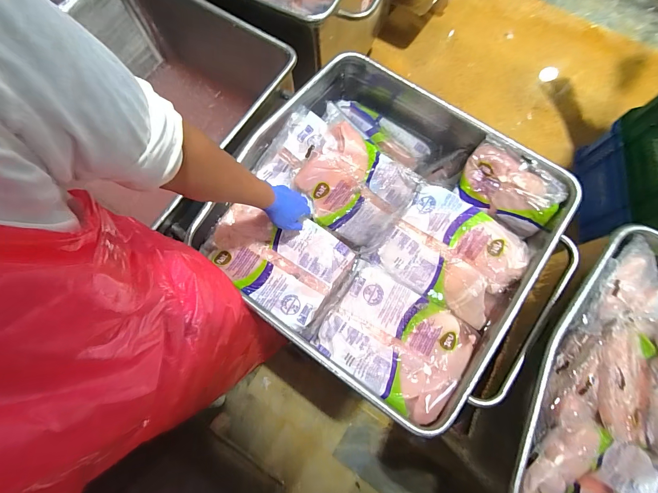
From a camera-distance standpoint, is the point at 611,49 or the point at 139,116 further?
the point at 611,49

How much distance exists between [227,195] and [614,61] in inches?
83.20

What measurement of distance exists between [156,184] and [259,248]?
1.277 ft

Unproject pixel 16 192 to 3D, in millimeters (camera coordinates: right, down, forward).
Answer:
(-167, -29, 173)

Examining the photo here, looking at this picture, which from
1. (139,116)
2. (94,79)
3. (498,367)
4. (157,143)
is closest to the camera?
(94,79)

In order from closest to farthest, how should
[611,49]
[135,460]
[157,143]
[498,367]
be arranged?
[157,143] → [135,460] → [498,367] → [611,49]

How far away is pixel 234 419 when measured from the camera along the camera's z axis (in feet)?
4.026

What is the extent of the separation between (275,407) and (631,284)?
1.151 metres

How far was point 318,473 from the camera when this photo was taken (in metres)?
1.202

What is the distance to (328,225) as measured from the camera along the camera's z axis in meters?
0.780

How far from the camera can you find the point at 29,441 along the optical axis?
179 millimetres

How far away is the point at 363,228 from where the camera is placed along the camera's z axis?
80.2 cm

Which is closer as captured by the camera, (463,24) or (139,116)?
(139,116)

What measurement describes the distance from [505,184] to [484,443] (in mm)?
701

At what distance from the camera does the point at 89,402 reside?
22.6 centimetres

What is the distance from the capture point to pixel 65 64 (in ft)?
0.596

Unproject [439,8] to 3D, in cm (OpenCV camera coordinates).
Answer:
(57.4, -124.2, 168.9)

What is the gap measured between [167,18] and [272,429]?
1.488 m

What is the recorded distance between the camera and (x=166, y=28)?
108.6cm

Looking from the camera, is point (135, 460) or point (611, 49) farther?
point (611, 49)

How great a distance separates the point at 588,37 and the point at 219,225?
82.85 inches

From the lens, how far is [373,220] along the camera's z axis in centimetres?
80.3

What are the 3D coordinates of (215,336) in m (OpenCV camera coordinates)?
(-0.200, 0.159, 0.570)
